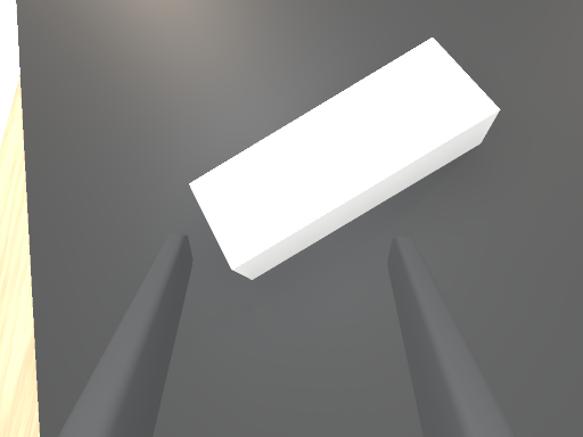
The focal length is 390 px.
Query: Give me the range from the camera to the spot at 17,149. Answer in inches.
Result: 11.1
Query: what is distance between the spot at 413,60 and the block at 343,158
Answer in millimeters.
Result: 64
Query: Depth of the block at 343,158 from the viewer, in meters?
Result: 0.192
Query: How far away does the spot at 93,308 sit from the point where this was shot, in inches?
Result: 9.2
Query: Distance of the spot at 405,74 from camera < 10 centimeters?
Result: no
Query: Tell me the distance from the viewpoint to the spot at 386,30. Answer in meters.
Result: 0.253
